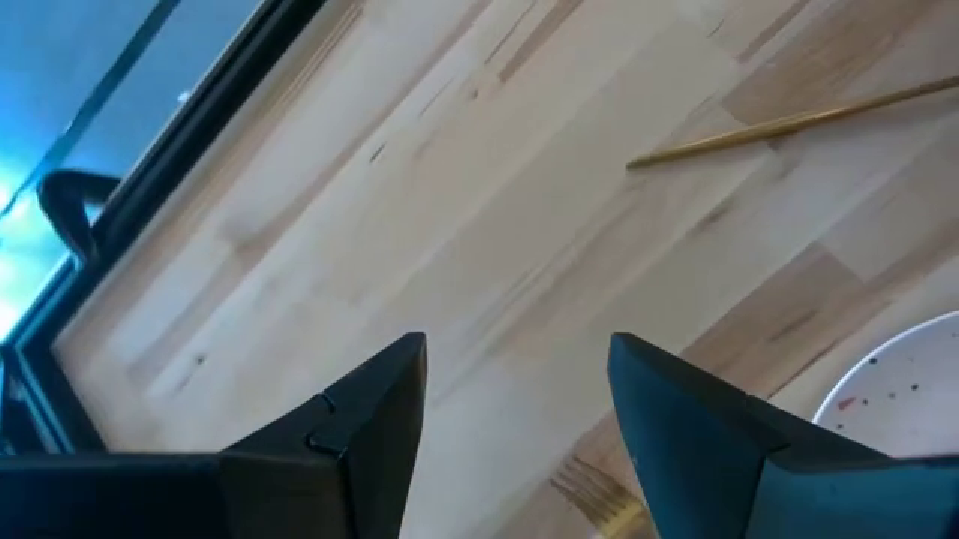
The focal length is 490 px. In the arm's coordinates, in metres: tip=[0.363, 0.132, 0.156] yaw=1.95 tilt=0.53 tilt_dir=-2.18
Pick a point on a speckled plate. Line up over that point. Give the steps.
Speckled plate: pixel (890, 406)
Spot straight below the gripper: (596, 333)
Offset right in the picture ≈ 0.137 m
Offset up in the picture ≈ -0.033 m
Picture right, in the arm's axes = (cos(yaw), sin(yaw)) = (cos(1.95), sin(1.95)) = (-0.370, 0.929)
Picture up, in the arm's axes = (-sin(yaw), cos(yaw)) = (-0.929, -0.370)
Move = offset right × picture right + offset up × picture up = 0.137 × (-0.370, 0.929) + (-0.033) × (-0.929, -0.370) = (-0.020, 0.139) m
Target = tip + move = (0.363, 0.132) + (-0.020, 0.139) = (0.343, 0.271) m
Length of the move = √((-0.020)² + 0.139²) = 0.140 m
Lined up to begin with (within 0.02 m)? 0.140 ≥ 0.02, so no
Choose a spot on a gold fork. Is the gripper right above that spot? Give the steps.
Gold fork: pixel (615, 509)
Spot straight below the gripper: (596, 333)
Offset right in the picture ≈ 0.008 m
Offset up in the picture ≈ -0.096 m
Picture right, in the arm's axes = (cos(yaw), sin(yaw)) = (cos(1.95), sin(1.95)) = (-0.370, 0.929)
Picture up, in the arm's axes = (-sin(yaw), cos(yaw)) = (-0.929, -0.370)
Move = offset right × picture right + offset up × picture up = 0.008 × (-0.370, 0.929) + (-0.096) × (-0.929, -0.370) = (0.086, 0.043) m
Target = tip + move = (0.363, 0.132) + (0.086, 0.043) = (0.449, 0.175) m
Length of the move = √(0.086² + 0.043²) = 0.096 m
Lined up (within 0.02 m)? 0.096 ≥ 0.02, so no
